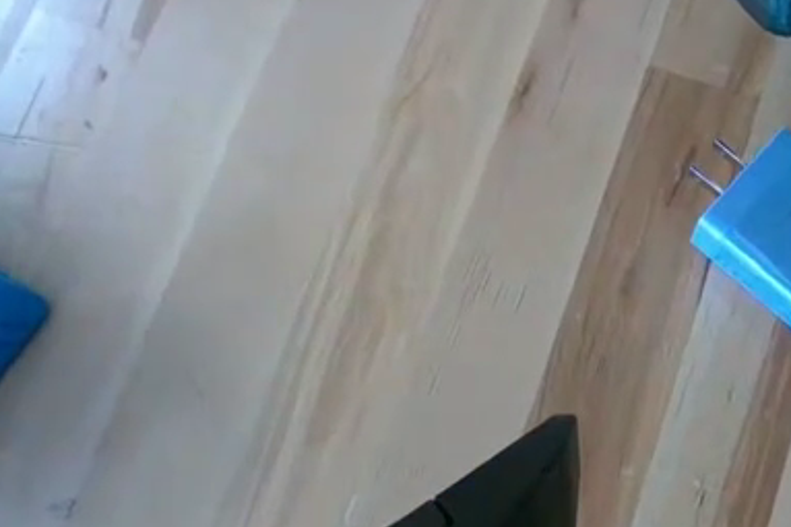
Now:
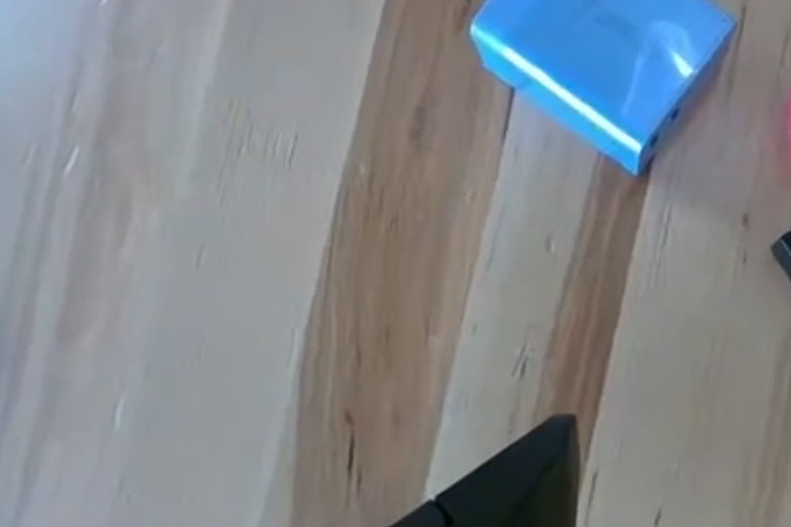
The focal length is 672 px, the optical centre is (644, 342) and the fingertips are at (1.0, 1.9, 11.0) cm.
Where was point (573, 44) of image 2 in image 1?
[780, 238]
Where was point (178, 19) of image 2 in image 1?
[439, 183]
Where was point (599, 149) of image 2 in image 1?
[782, 321]
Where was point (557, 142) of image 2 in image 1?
[742, 310]
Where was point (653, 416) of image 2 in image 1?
out of view
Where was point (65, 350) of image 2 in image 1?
[311, 451]
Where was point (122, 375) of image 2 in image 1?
[356, 477]
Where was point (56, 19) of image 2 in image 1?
[341, 178]
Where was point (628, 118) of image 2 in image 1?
out of view
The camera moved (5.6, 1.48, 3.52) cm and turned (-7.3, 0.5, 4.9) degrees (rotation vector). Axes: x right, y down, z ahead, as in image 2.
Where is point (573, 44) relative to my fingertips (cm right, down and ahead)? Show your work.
In image 1: (780, 238)
Lens distortion: small
Without the rotation = (780, 238) rotated by (7.3, -0.5, -4.9) degrees = (764, 137)
Disparity in x = 764 − 573 = 191 px
Pixels from centre = 764 − 644 = 120 px
Depth = (focal length × move right − pixels from centre × move ahead) ÷ disparity = (672 × 5.6 − 120 × 3.52) ÷ 191 = (3763.2 − 422.4) ÷ 191 = 3340.8 ÷ 191 = 17.5 cm
Right of the camera = (x − centre x) × depth ÷ focal length = (573 − 644) × 17.5 ÷ 672 = -1.8 cm
Down from the camera = (y − centre y) × depth ÷ focal length = (44 − 342) × 17.5 ÷ 672 = -7.8 cm
Offset = (right, down, depth) − fingertips = (-1.8, -7.8, 17.5) − (1.0, 1.9, 11.0) = (-2.8, -9.7, 6.5) cm
Would the fingertips close on that exact spot? no
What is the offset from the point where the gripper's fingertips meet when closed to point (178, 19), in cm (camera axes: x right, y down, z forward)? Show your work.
In image 1: (439, 183)
Lens distortion: small
Without the rotation = (439, 183) rotated by (7.3, -0.5, -4.9) degrees = (408, 108)
Disparity in x = 408 − 178 = 230 px
Pixels from centre = 408 − 644 = -236 px
Depth = (focal length × move right − pixels from centre × move ahead) ÷ disparity = (672 × 5.6 − (-236) × 3.52) ÷ 230 = (3763.2 − (-830.72)) ÷ 230 = 4593.92 ÷ 230 = 20.0 cm
Right of the camera ≈ -14.1 cm
Down from the camera ≈ -9.7 cm
Offset = (right, down, depth) − fingertips = (-14.1, -9.7, 20.0) − (1.0, 1.9, 11.0) = (-15.1, -11.6, 9.0) cm
Would the fingertips close on that exact spot? no
